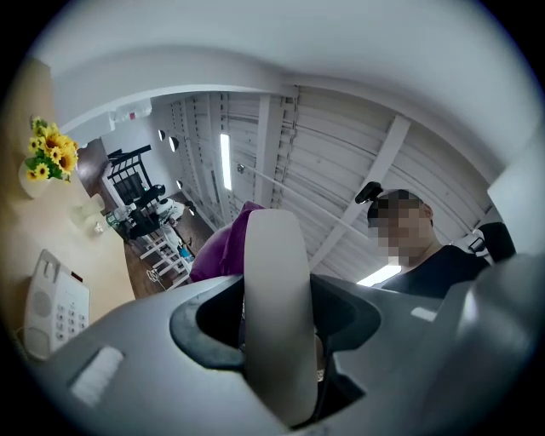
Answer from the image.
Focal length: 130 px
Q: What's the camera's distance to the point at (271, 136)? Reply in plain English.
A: Depth: 1.81 m.
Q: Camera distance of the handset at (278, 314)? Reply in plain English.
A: Depth: 0.07 m.
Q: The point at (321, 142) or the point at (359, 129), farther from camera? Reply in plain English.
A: I'd go with the point at (321, 142).
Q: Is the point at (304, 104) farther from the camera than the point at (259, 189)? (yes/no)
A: no
